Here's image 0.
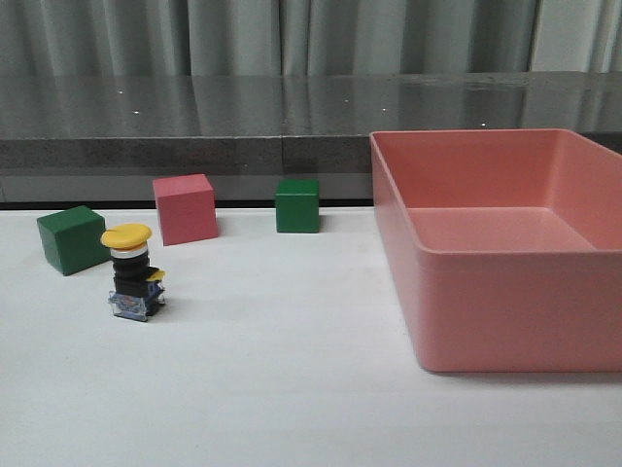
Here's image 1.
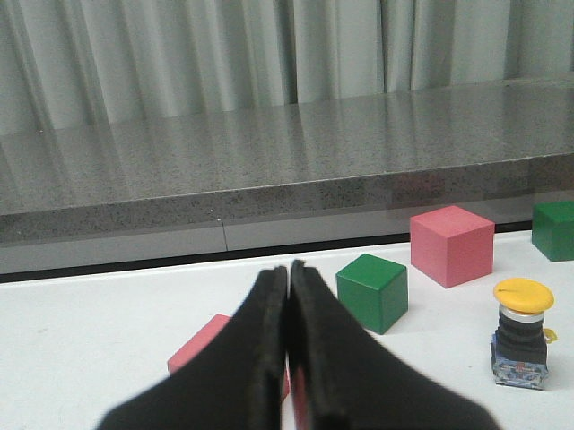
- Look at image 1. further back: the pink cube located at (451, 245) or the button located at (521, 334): the pink cube
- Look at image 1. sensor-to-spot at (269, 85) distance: 110.3 centimeters
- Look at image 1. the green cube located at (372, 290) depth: 39.2 centimeters
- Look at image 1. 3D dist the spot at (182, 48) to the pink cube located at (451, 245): 87.0 centimeters
